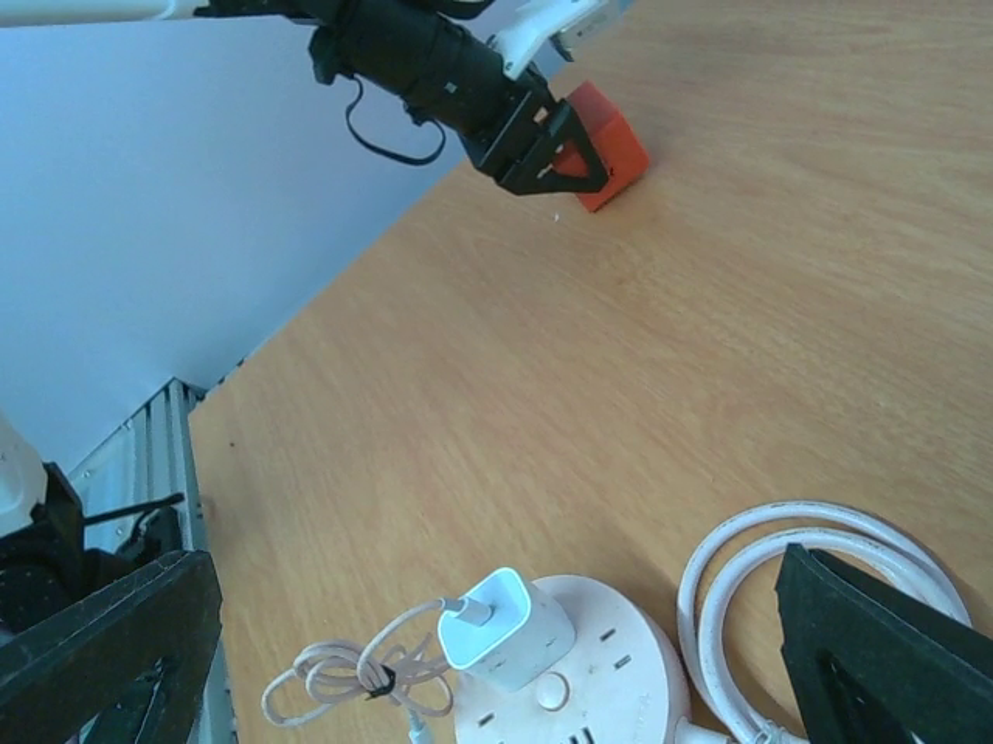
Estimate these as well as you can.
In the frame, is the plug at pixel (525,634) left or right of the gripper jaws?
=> right
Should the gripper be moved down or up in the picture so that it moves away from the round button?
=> up
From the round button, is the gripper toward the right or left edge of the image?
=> left
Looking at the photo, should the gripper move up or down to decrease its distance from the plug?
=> down
